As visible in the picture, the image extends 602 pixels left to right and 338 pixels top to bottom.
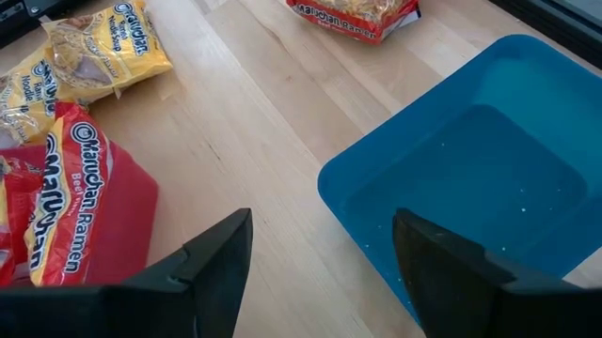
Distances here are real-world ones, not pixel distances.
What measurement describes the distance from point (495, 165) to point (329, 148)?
13.5 centimetres

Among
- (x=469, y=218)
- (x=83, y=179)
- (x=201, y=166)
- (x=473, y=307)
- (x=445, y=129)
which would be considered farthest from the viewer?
(x=201, y=166)

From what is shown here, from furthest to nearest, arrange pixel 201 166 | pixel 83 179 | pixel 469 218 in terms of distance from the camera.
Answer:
pixel 201 166
pixel 469 218
pixel 83 179

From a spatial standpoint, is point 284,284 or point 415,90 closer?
point 284,284

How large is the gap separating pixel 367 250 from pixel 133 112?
0.287 meters

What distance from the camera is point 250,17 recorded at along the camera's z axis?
359 mm

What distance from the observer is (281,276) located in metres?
0.243

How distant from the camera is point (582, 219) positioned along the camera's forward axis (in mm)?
217

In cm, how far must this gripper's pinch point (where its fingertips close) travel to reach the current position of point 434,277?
3.9

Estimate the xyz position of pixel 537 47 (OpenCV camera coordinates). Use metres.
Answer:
(0.165, -0.085, 0.210)

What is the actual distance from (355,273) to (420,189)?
0.086 m

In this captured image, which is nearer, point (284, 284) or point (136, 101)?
point (284, 284)

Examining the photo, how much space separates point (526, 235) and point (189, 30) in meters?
0.400

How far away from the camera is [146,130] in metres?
0.323

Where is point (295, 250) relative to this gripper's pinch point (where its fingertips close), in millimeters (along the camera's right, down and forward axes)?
(-14, 47, 139)

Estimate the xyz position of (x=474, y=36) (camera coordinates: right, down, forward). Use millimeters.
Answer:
(170, -131, 295)

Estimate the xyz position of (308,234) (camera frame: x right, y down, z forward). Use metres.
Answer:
(0.007, 0.053, 0.252)

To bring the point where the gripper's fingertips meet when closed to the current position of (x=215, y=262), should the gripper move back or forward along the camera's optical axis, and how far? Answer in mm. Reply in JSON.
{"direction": "back", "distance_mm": 42}

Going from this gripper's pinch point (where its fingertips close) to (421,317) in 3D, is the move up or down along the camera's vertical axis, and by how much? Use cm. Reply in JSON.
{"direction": "down", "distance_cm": 2.4}

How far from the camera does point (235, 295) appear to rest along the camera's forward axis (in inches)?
3.30

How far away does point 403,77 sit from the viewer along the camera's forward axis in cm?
29.2

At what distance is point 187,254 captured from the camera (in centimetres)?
6.9

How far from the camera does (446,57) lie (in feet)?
0.959

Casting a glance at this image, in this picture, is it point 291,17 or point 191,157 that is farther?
point 291,17

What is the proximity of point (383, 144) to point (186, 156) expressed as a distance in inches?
7.47

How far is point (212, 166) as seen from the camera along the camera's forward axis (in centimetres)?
29.2

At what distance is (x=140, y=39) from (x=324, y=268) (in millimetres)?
310
